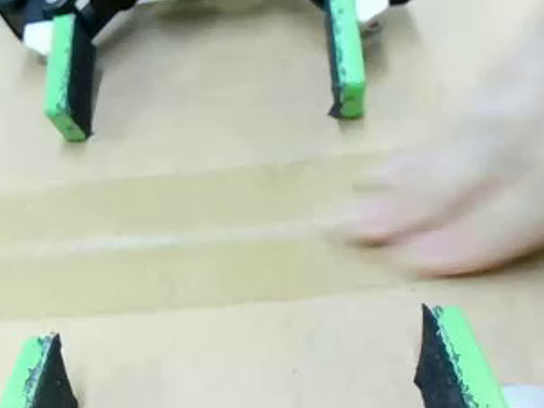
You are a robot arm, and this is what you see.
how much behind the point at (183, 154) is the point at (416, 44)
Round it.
Roughly 0.04 m

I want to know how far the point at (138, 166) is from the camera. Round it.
Roughly 0.19 m

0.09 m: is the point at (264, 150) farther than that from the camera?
Yep

